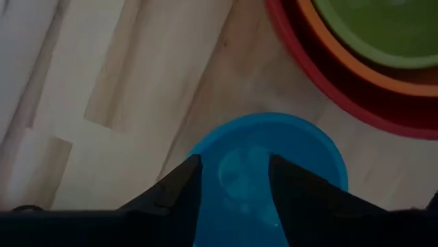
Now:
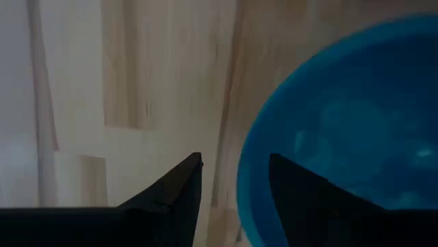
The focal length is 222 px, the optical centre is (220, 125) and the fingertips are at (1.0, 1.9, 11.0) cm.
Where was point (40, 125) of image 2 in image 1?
[22, 103]
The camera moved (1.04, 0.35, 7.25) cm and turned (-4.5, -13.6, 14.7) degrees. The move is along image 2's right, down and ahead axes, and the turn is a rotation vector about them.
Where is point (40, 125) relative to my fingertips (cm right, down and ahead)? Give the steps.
Match in image 1: (22, 103)
Lens distortion: small
Without the rotation = (22, 103) rotated by (4.5, 13.6, -14.7) degrees = (99, 127)
Parallax in x = 99 - 40 = 59 px
Pixels from centre = 99 - 220 = -121 px
Depth = (focal length * move right - pixels from centre * move ahead) / parallax = (222 * 1.04 - (-121) * 7.25) / 59 = (230.88 - (-877.25)) / 59 = 1108.13 / 59 = 18.8 cm
Right of the camera: about -15.5 cm
Down from the camera: about 0.0 cm
From the fingertips = (right, down, depth) - fingertips = (-15.5, 0.0, 18.8) - (1.0, 1.9, 11.0) = (-16.5, -1.9, 7.8) cm
Is that point where the fingertips would close? no
